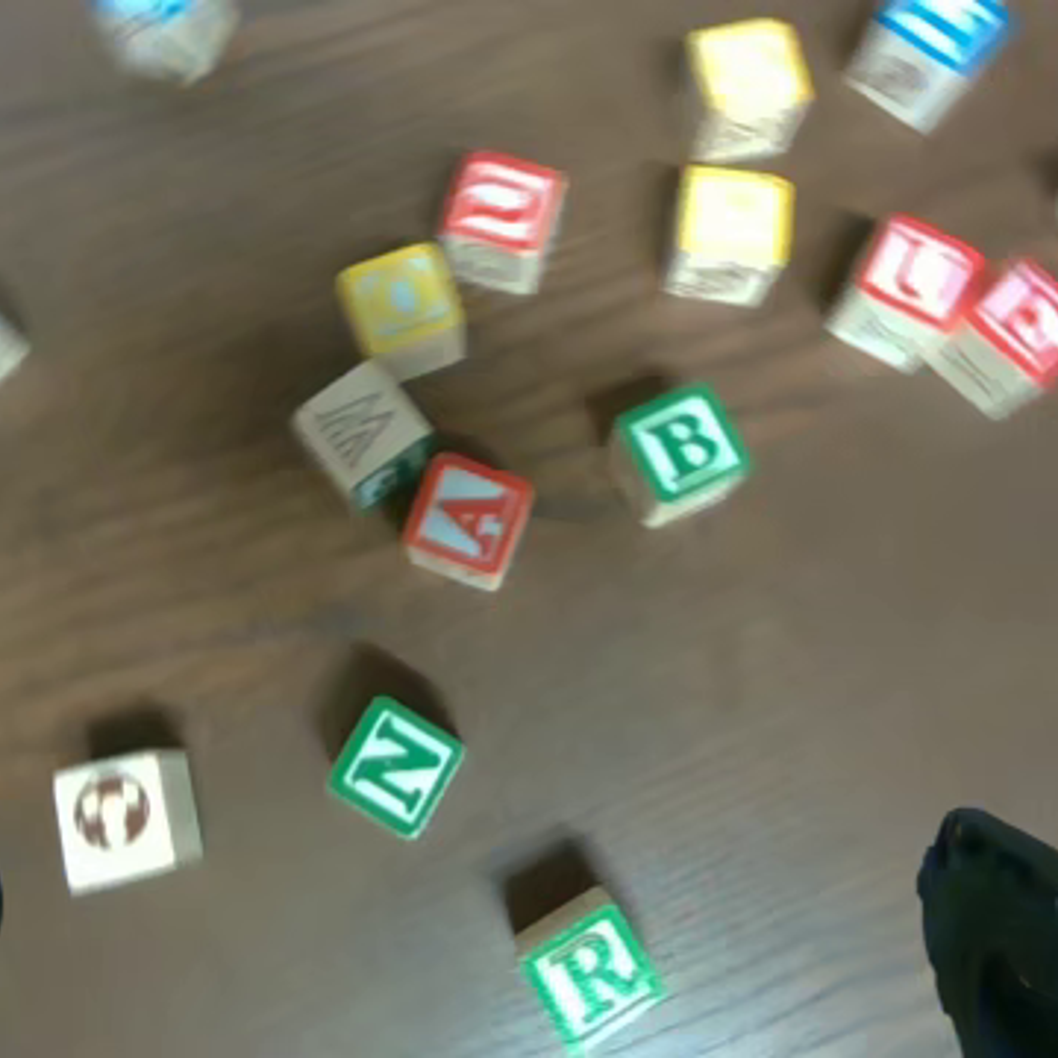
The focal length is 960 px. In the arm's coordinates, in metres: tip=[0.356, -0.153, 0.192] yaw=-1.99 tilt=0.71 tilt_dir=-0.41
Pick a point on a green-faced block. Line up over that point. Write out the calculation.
Green-faced block: pixel (401, 759)
Where the gripper would land: (450, 810)
Offset right in the picture ≈ -0.013 m
Offset up in the picture ≈ 0.015 m
Picture right, in the arm's axes = (cos(yaw), sin(yaw)) = (cos(-1.99), sin(-1.99)) = (-0.407, -0.913)
Picture up, in the arm's axes = (-sin(yaw), cos(yaw)) = (0.913, -0.407)
Move = offset right · picture right + offset up · picture up = -0.013 · (-0.407, -0.913) + 0.015 · (0.913, -0.407) = (0.019, 0.006) m
Goal = tip + move = (0.356, -0.153) + (0.019, 0.006) = (0.375, -0.147) m
Length of the move = √(0.019² + 0.006²) = 0.01992 m
Already lined up (within 0.02 m)? 0.01992 < 0.02, so yes
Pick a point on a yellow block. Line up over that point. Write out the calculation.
Yellow block: pixel (733, 204)
Where the gripper would land: (450, 810)
Offset right in the picture ≈ 0.086 m
Offset up in the picture ≈ 0.182 m
Picture right, in the arm's axes = (cos(yaw), sin(yaw)) = (cos(-1.99), sin(-1.99)) = (-0.407, -0.913)
Picture up, in the arm's axes = (-sin(yaw), cos(yaw)) = (0.913, -0.407)
Move = offset right · picture right + offset up · picture up = 0.086 · (-0.407, -0.913) + 0.182 · (0.913, -0.407) = (0.131, -0.153) m
Goal = tip + move = (0.356, -0.153) + (0.131, -0.153) = (0.487, -0.306) m
Length of the move = √(0.131² + (-0.153)²) = 0.201 m
Already lined up (within 0.02 m)? 0.201 ≥ 0.02, so no
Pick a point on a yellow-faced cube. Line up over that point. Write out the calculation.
Yellow-faced cube: pixel (401, 304)
Where the gripper would land: (450, 810)
Offset right in the picture ≈ -0.016 m
Offset up in the picture ≈ 0.149 m
Picture right, in the arm's axes = (cos(yaw), sin(yaw)) = (cos(-1.99), sin(-1.99)) = (-0.407, -0.913)
Picture up, in the arm's axes = (-sin(yaw), cos(yaw)) = (0.913, -0.407)
Move = offset right · picture right + offset up · picture up = -0.016 · (-0.407, -0.913) + 0.149 · (0.913, -0.407) = (0.143, -0.046) m
Goal = tip + move = (0.356, -0.153) + (0.143, -0.046) = (0.499, -0.199) m
Length of the move = √(0.143² + (-0.046)²) = 0.150 m
Already lined up (within 0.02 m)? 0.150 ≥ 0.02, so no
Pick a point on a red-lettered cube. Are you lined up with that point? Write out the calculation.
Red-lettered cube: pixel (506, 195)
Where the gripper would land: (450, 810)
Offset right in the picture ≈ 0.017 m
Offset up in the picture ≈ 0.186 m
Picture right, in the arm's axes = (cos(yaw), sin(yaw)) = (cos(-1.99), sin(-1.99)) = (-0.407, -0.913)
Picture up, in the arm's axes = (-sin(yaw), cos(yaw)) = (0.913, -0.407)
Move = offset right · picture right + offset up · picture up = 0.017 · (-0.407, -0.913) + 0.186 · (0.913, -0.407) = (0.163, -0.091) m
Goal = tip + move = (0.356, -0.153) + (0.163, -0.091) = (0.519, -0.244) m
Length of the move = √(0.163² + (-0.091)²) = 0.187 m
Lined up (within 0.02 m)? 0.187 ≥ 0.02, so no
